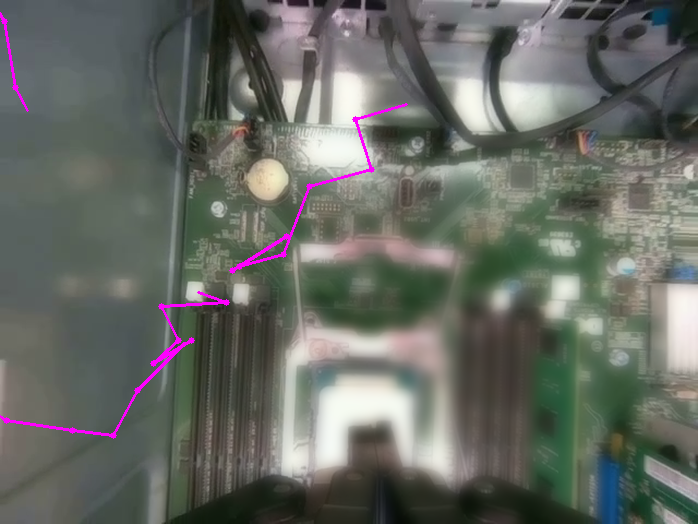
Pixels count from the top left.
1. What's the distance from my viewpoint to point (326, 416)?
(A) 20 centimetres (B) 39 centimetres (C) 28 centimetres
A
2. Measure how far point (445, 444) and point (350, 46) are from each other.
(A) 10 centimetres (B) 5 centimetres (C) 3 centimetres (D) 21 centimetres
D
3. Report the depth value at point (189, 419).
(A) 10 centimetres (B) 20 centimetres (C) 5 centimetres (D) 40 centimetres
B
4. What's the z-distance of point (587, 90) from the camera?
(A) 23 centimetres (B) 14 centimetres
A
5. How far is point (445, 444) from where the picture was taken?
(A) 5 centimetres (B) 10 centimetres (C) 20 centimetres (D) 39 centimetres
C
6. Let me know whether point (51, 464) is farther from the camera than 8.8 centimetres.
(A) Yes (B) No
A
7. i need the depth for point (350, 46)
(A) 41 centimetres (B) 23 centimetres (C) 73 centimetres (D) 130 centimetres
B
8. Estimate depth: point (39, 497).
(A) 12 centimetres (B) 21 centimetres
A
